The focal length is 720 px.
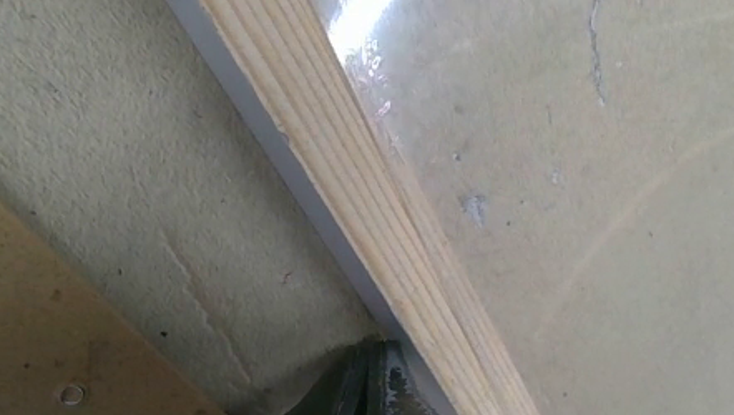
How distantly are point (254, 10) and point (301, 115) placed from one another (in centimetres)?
1.7

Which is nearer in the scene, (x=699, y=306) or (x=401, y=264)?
(x=401, y=264)

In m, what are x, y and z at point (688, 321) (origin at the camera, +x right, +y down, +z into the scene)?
(0.094, 0.033, 0.201)

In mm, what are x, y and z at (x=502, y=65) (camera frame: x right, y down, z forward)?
(28, -29, 145)

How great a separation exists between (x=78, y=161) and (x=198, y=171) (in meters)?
0.019

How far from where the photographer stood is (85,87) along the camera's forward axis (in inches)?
4.34

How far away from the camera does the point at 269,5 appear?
0.106 meters

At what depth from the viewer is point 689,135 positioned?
178mm

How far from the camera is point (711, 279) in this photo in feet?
0.659

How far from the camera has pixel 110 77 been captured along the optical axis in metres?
0.112

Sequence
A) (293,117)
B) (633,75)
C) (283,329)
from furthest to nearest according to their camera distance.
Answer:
(633,75)
(283,329)
(293,117)

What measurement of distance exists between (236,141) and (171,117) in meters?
0.012

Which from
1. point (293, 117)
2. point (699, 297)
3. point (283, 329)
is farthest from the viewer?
point (699, 297)

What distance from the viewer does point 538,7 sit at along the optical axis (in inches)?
5.71

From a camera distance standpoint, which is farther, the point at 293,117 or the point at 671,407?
the point at 671,407

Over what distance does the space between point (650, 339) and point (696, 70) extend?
0.245 feet

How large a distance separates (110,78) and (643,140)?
0.122 m

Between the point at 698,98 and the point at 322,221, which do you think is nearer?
the point at 322,221

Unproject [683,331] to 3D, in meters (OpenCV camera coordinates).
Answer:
(0.093, 0.036, 0.202)

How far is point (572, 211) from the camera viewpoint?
0.166 meters

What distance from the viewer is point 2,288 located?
0.110 meters

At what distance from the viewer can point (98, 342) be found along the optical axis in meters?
0.119

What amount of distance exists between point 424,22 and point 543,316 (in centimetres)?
7.9
